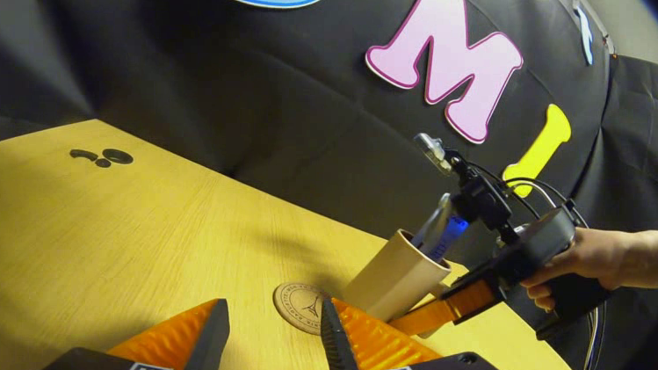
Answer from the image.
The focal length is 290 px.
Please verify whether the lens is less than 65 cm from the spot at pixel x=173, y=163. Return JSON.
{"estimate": true}
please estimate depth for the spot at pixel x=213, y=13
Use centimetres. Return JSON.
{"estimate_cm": 34.8}
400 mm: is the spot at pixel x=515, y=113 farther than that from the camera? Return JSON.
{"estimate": true}
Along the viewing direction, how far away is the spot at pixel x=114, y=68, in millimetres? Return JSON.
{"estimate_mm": 351}
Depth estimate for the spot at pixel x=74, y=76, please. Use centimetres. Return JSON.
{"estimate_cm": 31.8}
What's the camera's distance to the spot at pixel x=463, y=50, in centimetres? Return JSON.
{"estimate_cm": 47.4}
